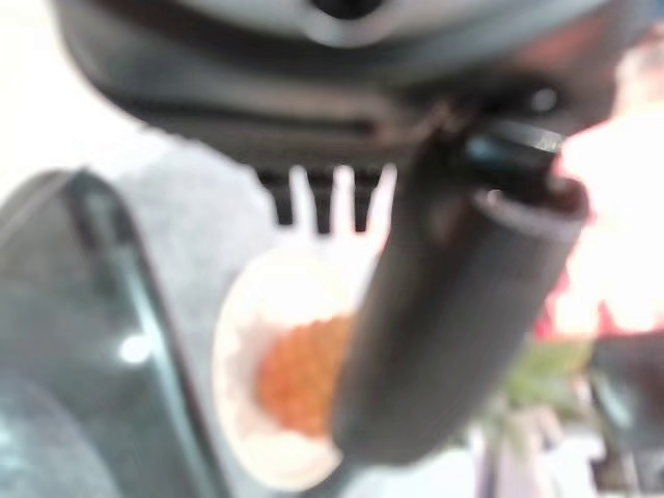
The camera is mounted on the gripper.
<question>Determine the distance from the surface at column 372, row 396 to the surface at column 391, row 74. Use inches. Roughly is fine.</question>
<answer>3 in</answer>
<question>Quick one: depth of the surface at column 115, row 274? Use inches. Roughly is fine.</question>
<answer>7 in</answer>
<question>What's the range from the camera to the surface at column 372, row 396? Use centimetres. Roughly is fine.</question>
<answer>8 cm</answer>
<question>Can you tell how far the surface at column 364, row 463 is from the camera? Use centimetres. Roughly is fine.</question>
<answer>11 cm</answer>
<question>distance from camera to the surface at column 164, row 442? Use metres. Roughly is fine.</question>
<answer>0.17 m</answer>
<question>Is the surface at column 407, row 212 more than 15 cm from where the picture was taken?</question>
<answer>No</answer>
